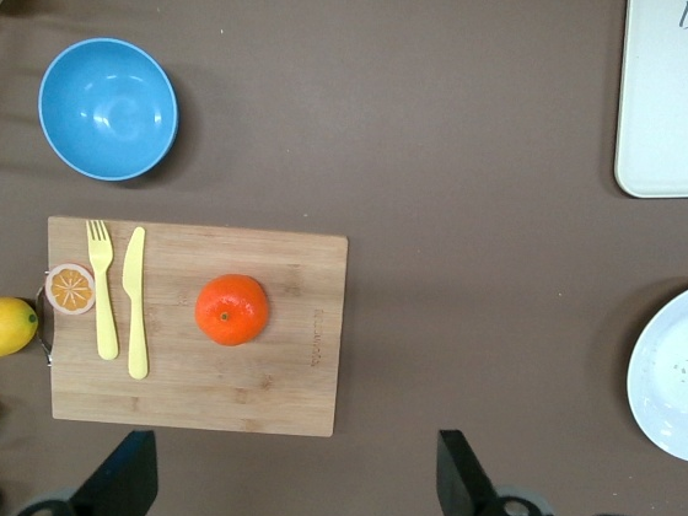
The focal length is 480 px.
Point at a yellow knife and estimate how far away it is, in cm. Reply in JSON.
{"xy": [134, 256], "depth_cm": 52.6}
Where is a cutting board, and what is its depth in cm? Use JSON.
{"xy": [273, 383], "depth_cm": 55.4}
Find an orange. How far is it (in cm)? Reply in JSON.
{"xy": [232, 310], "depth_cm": 48.1}
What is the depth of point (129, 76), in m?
0.492
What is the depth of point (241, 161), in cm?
52.7
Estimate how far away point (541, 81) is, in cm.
51.7
